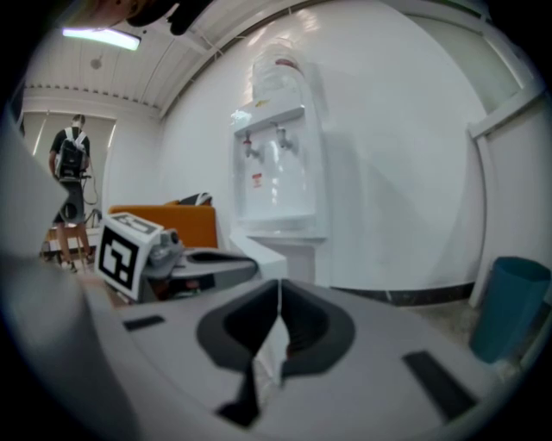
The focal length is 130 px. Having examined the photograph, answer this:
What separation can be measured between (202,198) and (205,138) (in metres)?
0.605

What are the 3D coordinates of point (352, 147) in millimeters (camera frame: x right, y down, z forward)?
(311, -293, 467)

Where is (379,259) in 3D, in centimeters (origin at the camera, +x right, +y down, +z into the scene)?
(41.3, 17.6, 44.1)

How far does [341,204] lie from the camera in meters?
0.508

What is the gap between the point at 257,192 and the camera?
38.8 centimetres

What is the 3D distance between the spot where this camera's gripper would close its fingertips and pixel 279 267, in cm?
7.1

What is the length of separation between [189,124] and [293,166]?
1.782 metres

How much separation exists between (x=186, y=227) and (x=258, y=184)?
2.161 feet

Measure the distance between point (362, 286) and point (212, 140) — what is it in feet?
4.661

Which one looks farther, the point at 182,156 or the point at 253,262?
the point at 182,156

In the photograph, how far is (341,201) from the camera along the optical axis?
1.666ft

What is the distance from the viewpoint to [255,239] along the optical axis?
0.387 metres

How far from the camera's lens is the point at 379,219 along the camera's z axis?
43.7 cm

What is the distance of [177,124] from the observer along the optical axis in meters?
1.492

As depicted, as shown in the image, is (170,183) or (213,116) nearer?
(213,116)

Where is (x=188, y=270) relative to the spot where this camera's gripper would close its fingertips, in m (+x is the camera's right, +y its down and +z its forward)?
(-0.091, 0.006, 0.013)

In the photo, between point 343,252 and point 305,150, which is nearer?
point 305,150

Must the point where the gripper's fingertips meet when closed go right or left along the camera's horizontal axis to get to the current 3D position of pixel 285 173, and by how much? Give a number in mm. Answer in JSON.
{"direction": "right", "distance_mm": 27}

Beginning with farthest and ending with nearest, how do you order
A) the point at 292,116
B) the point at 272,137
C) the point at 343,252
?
1. the point at 343,252
2. the point at 272,137
3. the point at 292,116

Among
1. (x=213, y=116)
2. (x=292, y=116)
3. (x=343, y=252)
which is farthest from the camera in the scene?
(x=213, y=116)

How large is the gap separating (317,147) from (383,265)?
522 millimetres

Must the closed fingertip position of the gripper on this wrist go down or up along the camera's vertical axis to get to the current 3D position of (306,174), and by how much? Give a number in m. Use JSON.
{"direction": "up", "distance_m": 0.163}

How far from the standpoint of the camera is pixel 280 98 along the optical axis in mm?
300

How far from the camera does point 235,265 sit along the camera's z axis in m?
0.152

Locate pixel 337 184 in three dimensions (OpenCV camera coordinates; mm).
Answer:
(249, -136, 512)

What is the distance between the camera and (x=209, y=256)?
17.8 cm

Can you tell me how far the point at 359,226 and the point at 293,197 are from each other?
33.2 cm
